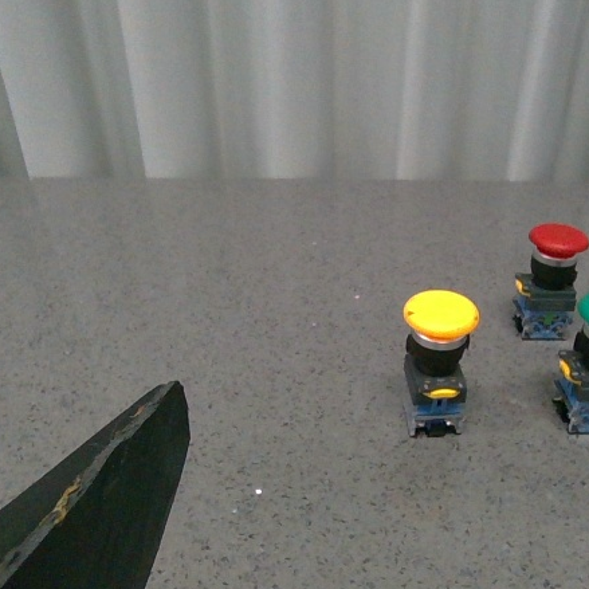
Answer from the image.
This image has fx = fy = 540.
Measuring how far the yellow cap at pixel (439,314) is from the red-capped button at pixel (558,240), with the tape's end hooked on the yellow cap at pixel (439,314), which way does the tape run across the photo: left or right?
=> Right
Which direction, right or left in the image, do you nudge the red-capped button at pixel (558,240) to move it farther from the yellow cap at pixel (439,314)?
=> Right
